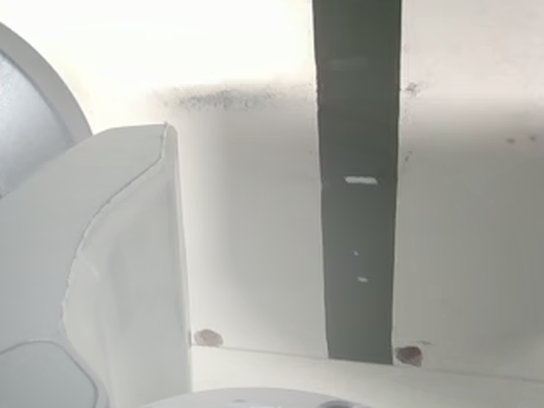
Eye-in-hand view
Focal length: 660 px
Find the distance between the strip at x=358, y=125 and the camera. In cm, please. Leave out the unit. 17
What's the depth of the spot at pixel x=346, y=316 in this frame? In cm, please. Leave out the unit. 21
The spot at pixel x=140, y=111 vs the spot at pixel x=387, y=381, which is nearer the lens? spot at pixel x=140, y=111
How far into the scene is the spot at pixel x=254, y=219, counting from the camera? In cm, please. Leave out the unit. 19
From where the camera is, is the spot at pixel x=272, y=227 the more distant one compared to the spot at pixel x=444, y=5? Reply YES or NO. YES
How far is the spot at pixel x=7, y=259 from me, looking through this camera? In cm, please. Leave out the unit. 8
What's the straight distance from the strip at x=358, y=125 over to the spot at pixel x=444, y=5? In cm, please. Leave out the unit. 3
